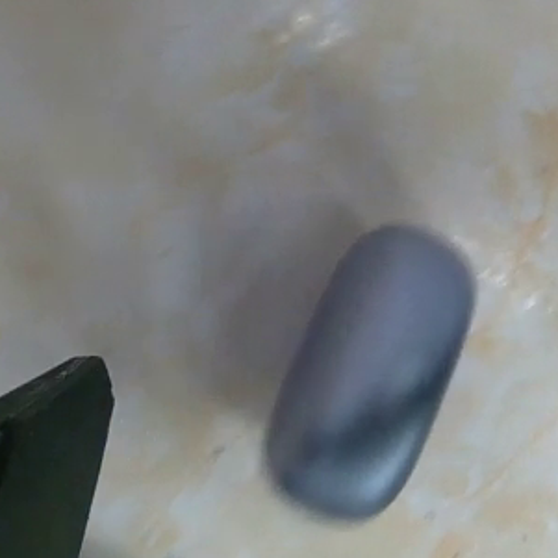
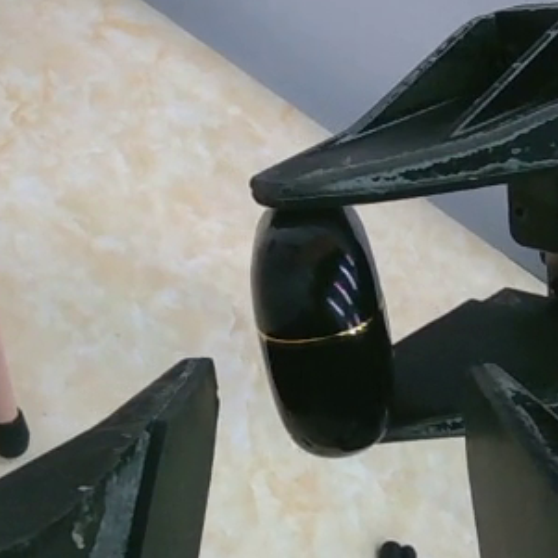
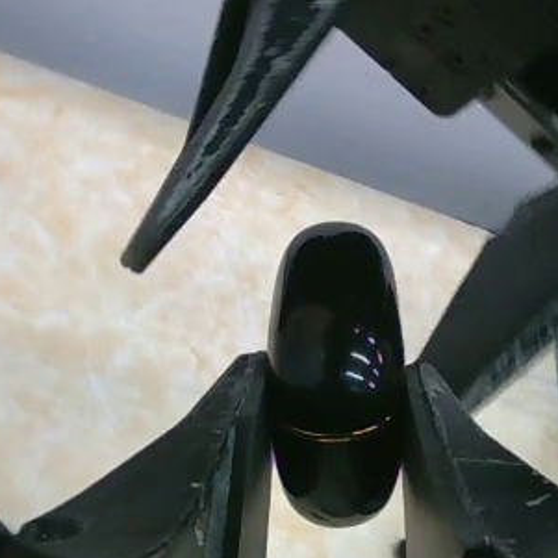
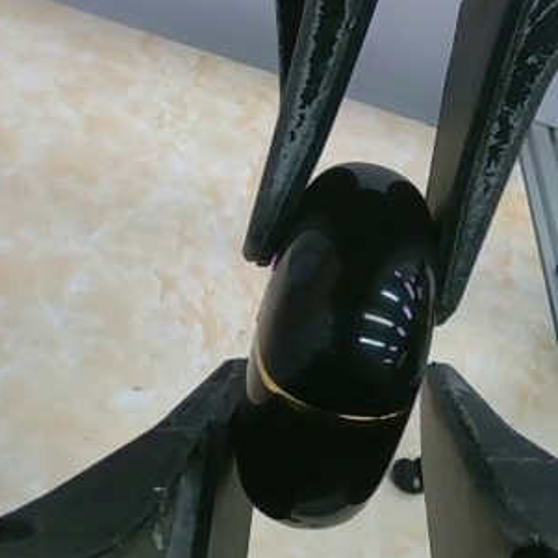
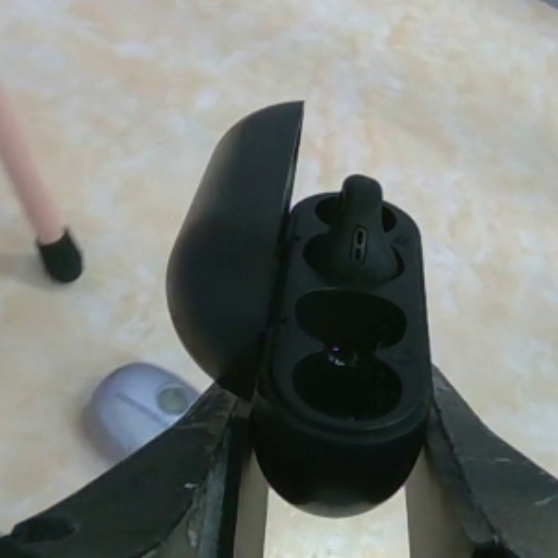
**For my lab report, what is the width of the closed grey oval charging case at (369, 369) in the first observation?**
The closed grey oval charging case at (369, 369) in the first observation is roughly 3 centimetres across.

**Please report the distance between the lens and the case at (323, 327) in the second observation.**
The image puts the case at (323, 327) in the second observation at a depth of 14 centimetres.

